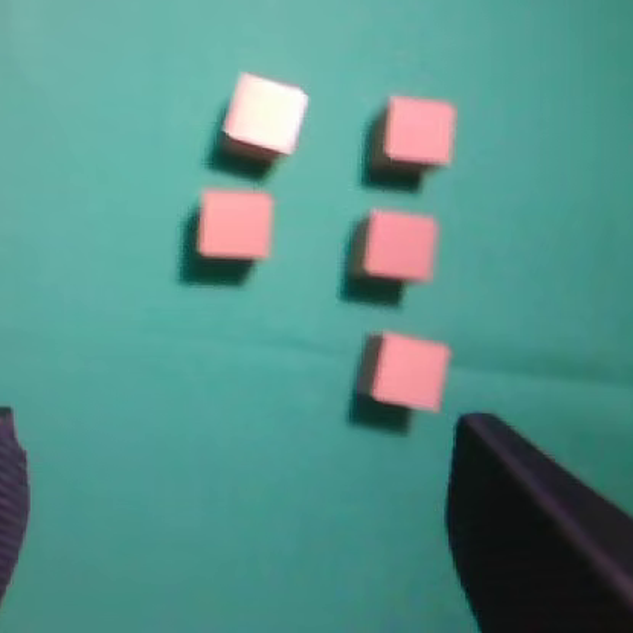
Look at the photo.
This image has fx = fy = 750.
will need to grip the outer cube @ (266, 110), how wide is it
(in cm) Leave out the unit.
3.3
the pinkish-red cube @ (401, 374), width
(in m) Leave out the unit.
0.035
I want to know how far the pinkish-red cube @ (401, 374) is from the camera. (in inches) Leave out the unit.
13.0
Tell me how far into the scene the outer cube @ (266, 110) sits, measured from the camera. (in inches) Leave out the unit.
13.4
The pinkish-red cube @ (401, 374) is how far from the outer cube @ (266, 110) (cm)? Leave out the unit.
13.3
